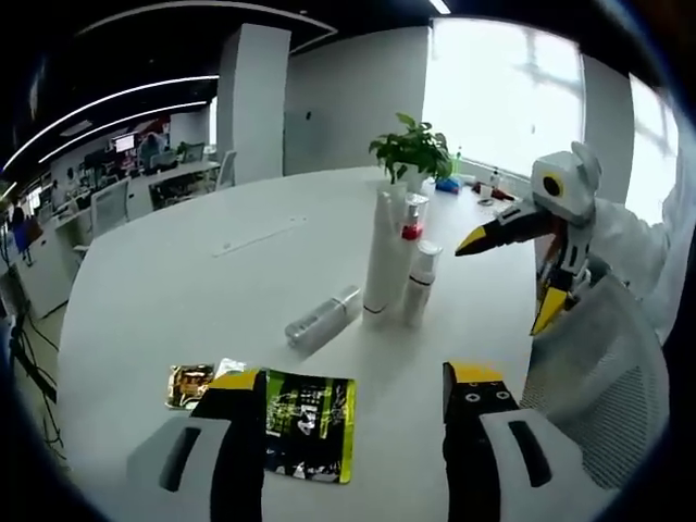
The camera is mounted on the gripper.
Between the round white table near (174, 294) and the green-black sachet near (310, 424), the nearer to the camera turns out to be the green-black sachet.
Between the potted plant near (413, 152) and the red collar near (411, 233), the nearer to the camera turns out to be the red collar.
Between pixel (245, 166) and the tall white tube near (388, 256), the nearer to the camera turns out to be the tall white tube near (388, 256).
Between pixel (308, 88) and the small gold sachet near (190, 384), the nearer to the camera turns out to be the small gold sachet near (190, 384).
Between the silver bottle near (323, 318) and pixel (413, 163), the nearer to the camera turns out to be the silver bottle near (323, 318).
